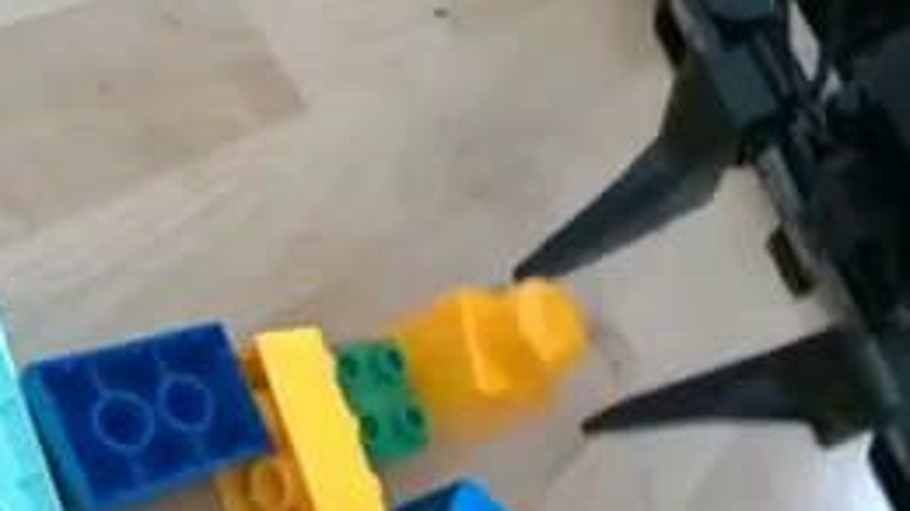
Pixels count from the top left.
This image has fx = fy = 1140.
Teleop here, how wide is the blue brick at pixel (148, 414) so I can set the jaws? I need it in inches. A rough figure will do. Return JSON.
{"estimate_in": 2}
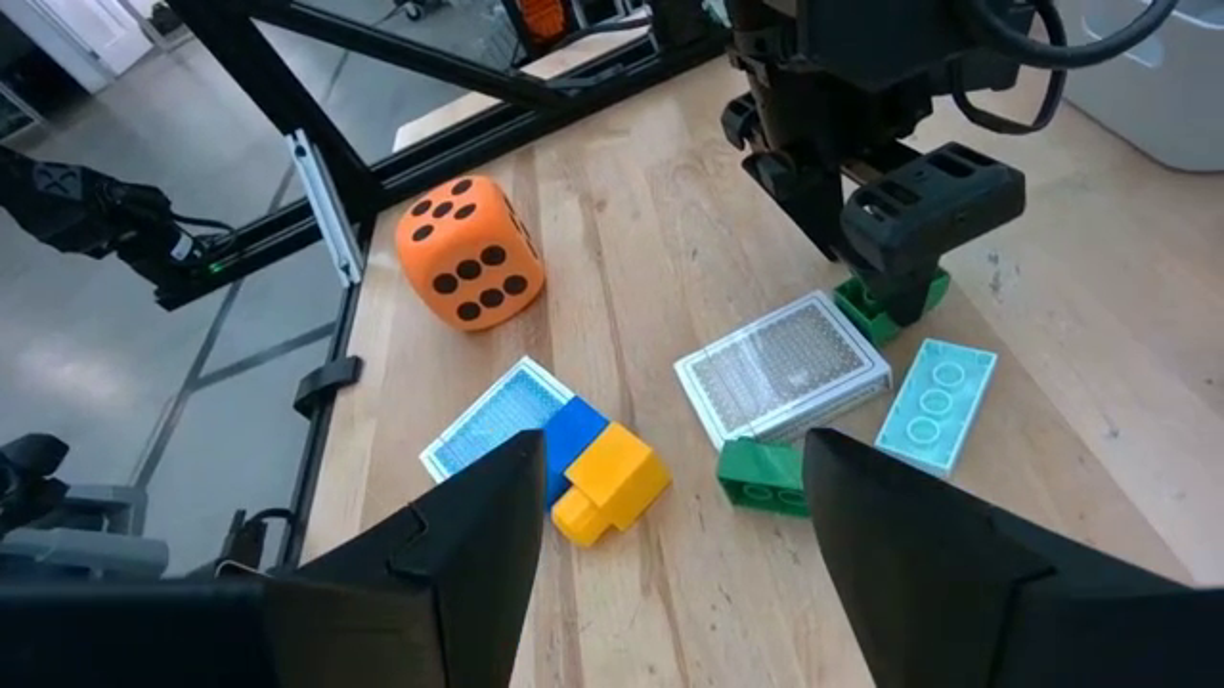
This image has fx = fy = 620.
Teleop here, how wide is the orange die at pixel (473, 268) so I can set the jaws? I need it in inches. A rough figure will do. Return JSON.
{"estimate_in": 3}
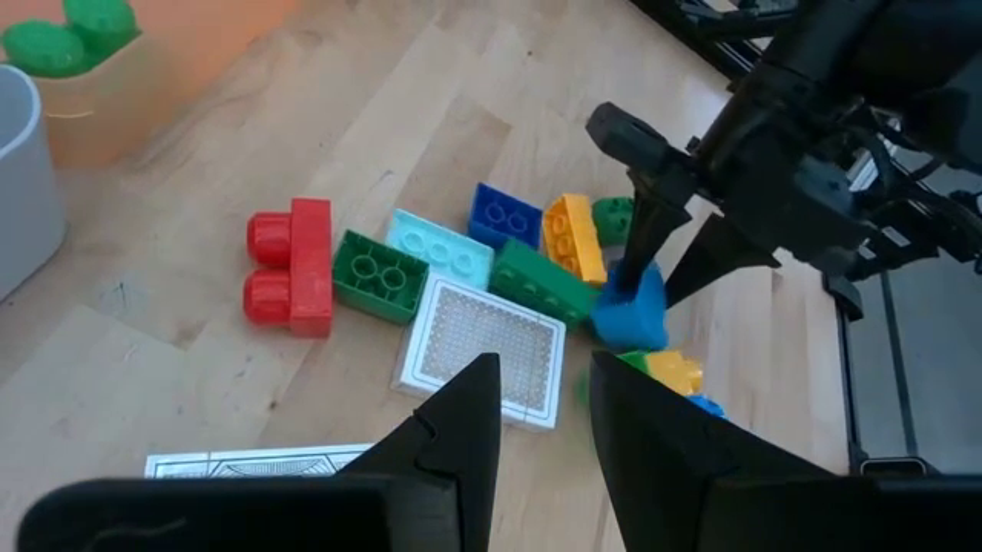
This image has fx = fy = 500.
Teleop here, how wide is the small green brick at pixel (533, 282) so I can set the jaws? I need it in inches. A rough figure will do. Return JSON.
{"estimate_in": 1}
